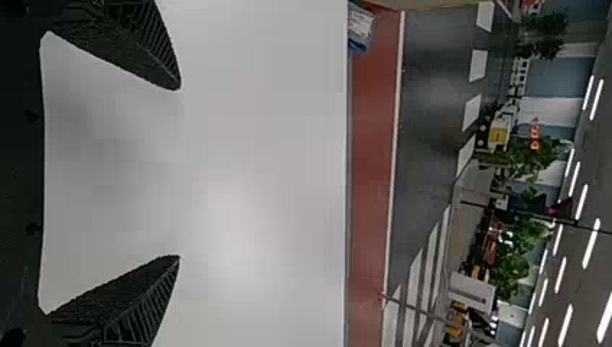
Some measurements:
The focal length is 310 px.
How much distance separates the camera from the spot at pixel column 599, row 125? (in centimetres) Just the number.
839.4
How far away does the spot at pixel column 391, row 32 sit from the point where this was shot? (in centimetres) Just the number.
256.9
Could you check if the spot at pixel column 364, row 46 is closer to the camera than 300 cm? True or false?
True.
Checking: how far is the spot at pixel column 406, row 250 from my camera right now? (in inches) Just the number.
162.2
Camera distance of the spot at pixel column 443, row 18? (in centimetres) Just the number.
377.1
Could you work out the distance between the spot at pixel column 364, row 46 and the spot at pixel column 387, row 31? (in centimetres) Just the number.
73.4
